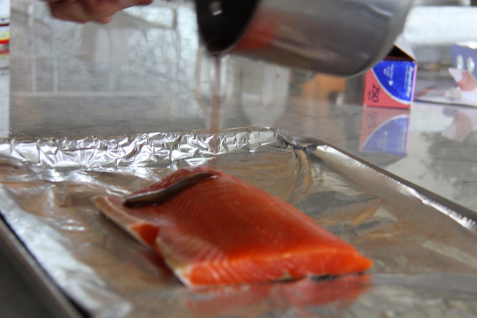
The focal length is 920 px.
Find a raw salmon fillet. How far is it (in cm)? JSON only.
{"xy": [232, 234], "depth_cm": 72.9}
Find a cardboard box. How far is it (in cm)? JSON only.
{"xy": [392, 79], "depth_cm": 123.9}
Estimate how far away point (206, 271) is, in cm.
70.2
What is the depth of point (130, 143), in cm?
91.7
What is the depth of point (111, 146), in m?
0.911
